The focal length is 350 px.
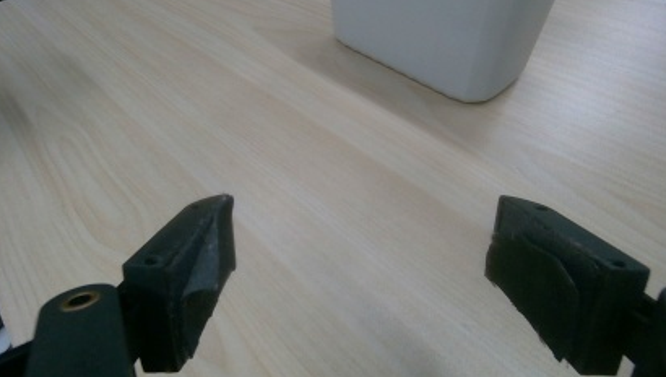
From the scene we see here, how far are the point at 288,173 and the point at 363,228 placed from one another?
0.057 m

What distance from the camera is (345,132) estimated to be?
0.225 meters

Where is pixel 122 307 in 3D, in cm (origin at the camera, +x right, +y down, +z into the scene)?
(-3.9, 2.2, 6.4)

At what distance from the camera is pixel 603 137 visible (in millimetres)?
209

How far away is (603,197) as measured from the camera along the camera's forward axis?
0.603 ft

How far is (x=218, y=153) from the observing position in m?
0.221

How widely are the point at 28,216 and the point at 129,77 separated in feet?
0.435

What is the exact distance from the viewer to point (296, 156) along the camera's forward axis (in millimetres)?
215

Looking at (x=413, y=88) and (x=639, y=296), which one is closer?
(x=639, y=296)

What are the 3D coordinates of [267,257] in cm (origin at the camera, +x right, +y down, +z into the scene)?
(-3.3, 3.4, 17.5)

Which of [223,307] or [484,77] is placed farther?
[484,77]

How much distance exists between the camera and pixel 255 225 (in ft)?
0.614

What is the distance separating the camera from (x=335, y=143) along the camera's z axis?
0.220 m

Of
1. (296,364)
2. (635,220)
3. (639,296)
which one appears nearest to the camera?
(639,296)

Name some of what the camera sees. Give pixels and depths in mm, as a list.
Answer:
- cup (447, 34): 204 mm

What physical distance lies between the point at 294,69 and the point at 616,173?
21.6cm

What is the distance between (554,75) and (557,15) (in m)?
0.087

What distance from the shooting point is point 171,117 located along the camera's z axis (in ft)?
0.805
